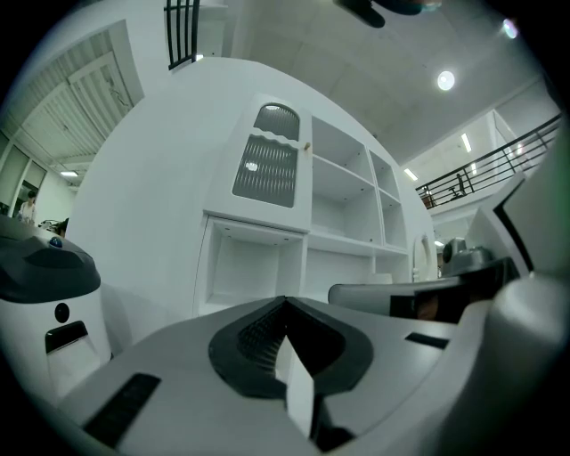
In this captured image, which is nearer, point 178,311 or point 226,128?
point 178,311

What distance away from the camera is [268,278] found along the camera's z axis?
551mm

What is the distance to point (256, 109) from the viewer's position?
1.431 feet

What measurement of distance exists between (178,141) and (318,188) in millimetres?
848

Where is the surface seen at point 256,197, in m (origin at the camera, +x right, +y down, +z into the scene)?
(-0.071, -0.088, 0.357)

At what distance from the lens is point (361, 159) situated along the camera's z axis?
69.4 centimetres

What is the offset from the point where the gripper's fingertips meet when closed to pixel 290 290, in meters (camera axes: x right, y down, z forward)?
(0.017, 0.141, 0.294)

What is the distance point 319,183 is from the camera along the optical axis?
648mm

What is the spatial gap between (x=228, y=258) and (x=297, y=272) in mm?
295

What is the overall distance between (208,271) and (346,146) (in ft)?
3.094

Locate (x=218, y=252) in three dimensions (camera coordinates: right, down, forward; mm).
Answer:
(-251, 90, 491)

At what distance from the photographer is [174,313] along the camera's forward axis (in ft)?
1.367

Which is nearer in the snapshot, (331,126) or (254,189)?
(254,189)

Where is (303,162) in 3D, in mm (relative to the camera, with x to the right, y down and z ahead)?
(70, -234, 437)

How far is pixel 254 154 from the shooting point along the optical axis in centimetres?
38.7

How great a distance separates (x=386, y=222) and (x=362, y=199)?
0.288m

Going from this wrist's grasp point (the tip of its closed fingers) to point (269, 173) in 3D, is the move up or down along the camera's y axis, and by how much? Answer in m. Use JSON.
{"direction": "up", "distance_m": 0.225}

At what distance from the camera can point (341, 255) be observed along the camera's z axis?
0.721m

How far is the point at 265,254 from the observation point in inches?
22.48

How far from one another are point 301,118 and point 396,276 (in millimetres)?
982

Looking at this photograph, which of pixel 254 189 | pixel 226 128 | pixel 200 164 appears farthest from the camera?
pixel 226 128

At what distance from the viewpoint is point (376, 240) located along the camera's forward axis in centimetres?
54.6

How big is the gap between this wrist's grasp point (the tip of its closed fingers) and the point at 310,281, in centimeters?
56.7

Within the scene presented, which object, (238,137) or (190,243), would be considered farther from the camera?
(190,243)

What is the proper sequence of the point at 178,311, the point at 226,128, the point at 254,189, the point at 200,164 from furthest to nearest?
the point at 226,128 → the point at 200,164 → the point at 178,311 → the point at 254,189

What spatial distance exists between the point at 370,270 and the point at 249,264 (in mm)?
768

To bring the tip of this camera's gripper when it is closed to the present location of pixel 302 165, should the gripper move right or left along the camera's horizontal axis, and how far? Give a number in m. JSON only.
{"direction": "right", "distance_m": 0.058}
